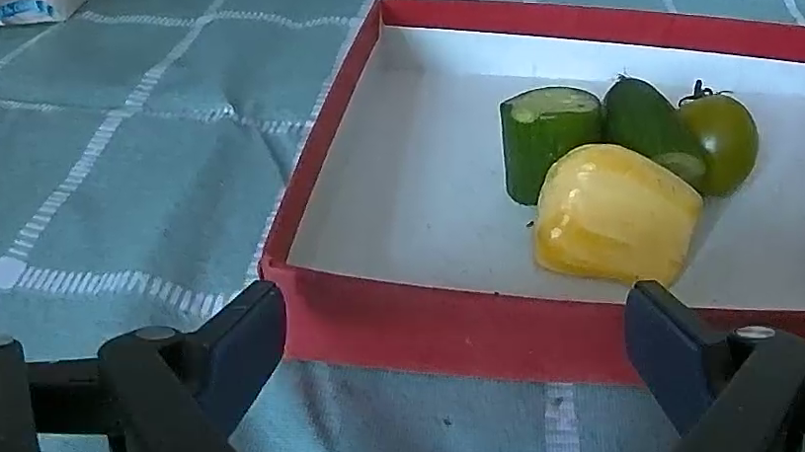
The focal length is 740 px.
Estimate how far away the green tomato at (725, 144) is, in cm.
26.9
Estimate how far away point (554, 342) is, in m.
0.17
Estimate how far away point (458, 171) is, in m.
0.27
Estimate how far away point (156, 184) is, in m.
0.26
